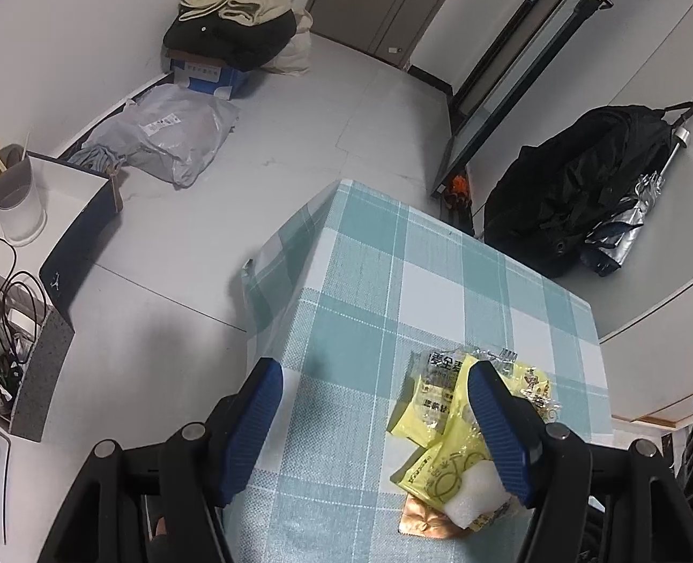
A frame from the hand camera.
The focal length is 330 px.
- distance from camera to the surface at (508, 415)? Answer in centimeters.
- Roughly 8cm.
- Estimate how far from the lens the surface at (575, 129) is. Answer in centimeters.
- Around 48cm.
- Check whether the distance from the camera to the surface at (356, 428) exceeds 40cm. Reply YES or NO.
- NO
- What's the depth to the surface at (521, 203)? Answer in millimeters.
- Roughly 553mm from the viewpoint.
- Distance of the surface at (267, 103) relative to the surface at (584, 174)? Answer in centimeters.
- Roughly 110cm in a straight line.
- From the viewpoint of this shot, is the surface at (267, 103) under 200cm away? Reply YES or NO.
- YES
